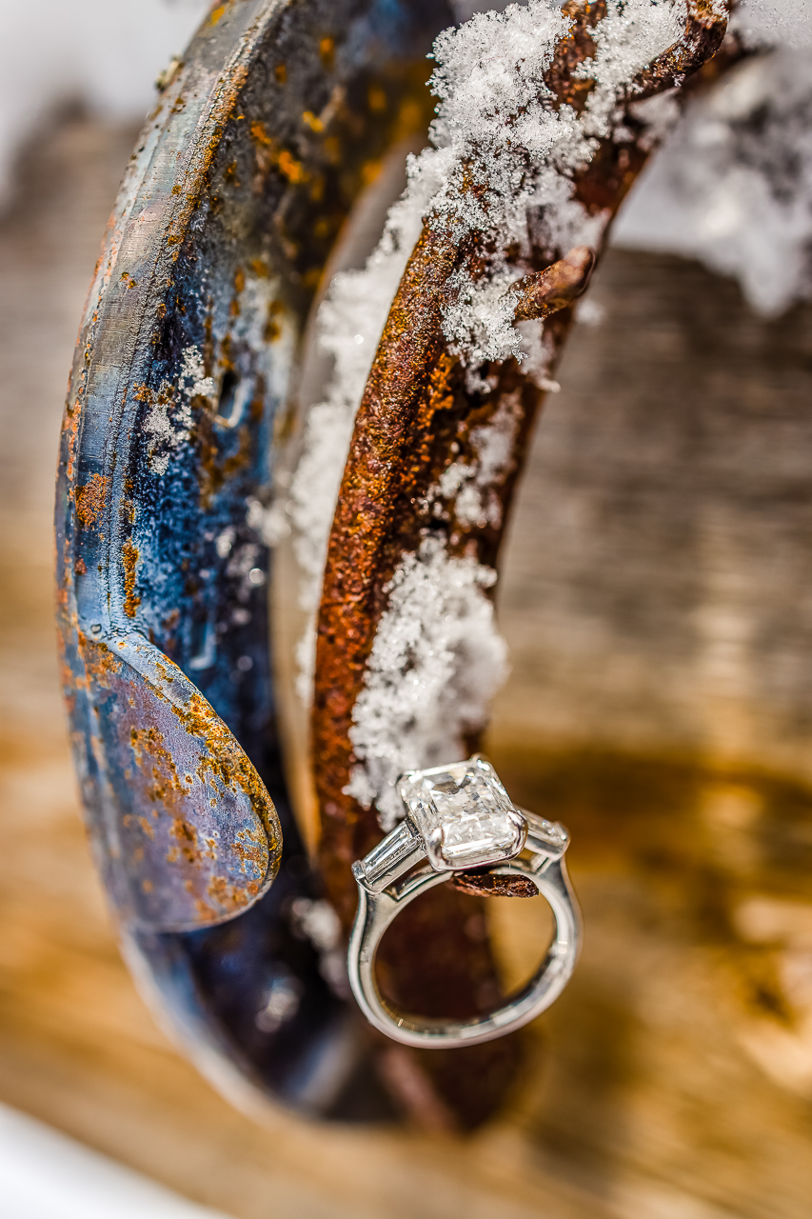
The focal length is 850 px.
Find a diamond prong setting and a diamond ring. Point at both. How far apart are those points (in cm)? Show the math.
Diamond prong setting: pixel (463, 814), depth: about 7.0 cm
Diamond ring: pixel (429, 860), depth: about 6.9 cm
Difference across the image: about 0.4 cm
Depth difference = 7.0 - 6.9 = 0.1 cm
Straight-line distance = sqrt(difference across the image^2 + depth difference^2) = sqrt(0.4^2 + 0.1^2) = 0.4 cm
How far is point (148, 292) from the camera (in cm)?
7.3
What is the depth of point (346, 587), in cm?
7.5
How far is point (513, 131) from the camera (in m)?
0.070
